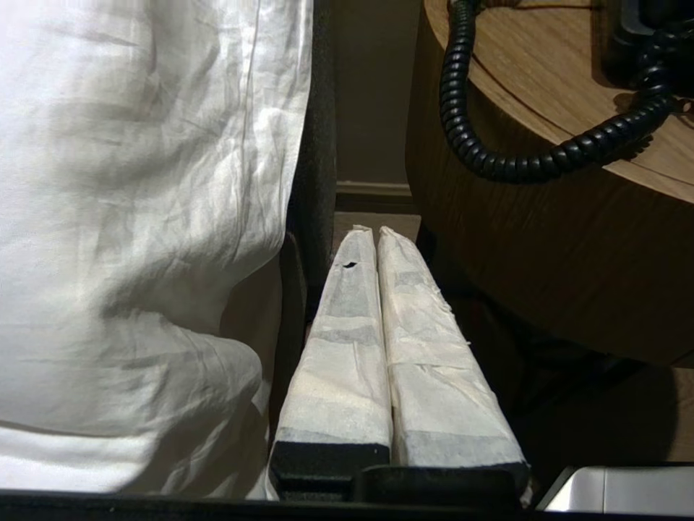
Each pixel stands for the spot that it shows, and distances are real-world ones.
Input: Find the distance between the spot at pixel (547,176) and the spot at pixel (62,391).
Output: Somewhere around 23.1 cm.
Input: If you stretched a string from the spot at pixel (462,406) straight to the spot at pixel (665,245), how long would it be?
Output: Somewhere around 22.2 cm.
Input: How far off is the spot at pixel (665,245) from whoever took this picture?
Output: Looks like 24.4 cm.
Input: Which is closer: the spot at pixel (547,176), the spot at pixel (369,378)?
Output: The spot at pixel (369,378), it seems.
Input: What's the depth to the spot at pixel (462,406)?
Output: The spot at pixel (462,406) sits about 7.7 cm away.
Input: Give me the range from the camera to the spot at pixel (62,391).
Output: The camera is 17.2 cm from the spot at pixel (62,391).
Input: What's the additional depth of the spot at pixel (163,187) compared with the spot at pixel (413,409)?
Output: I'd say 13.9 cm.
